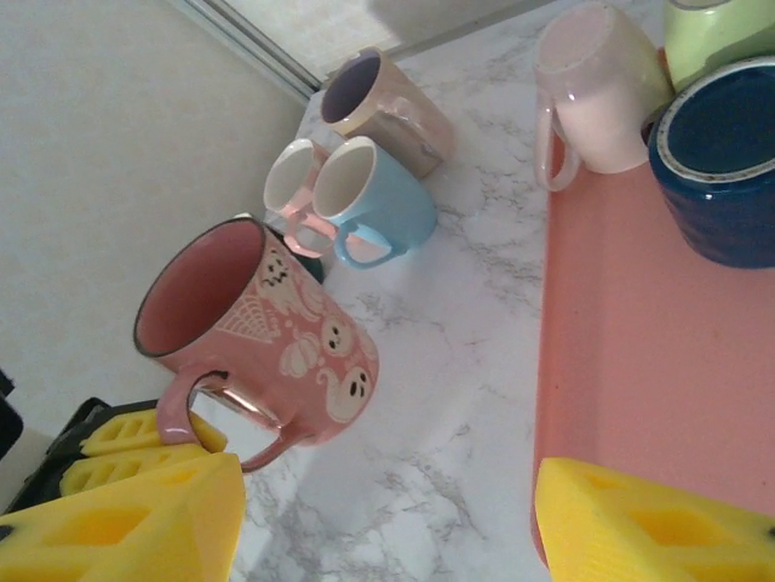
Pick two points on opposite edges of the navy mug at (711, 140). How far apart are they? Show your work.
Actual size ≈ 10.6 cm
Edge pixels: (711, 73), (711, 260)
Size in the image = 260 - 73 = 187 px
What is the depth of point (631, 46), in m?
0.29
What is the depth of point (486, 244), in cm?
42.8
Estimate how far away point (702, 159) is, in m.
0.24
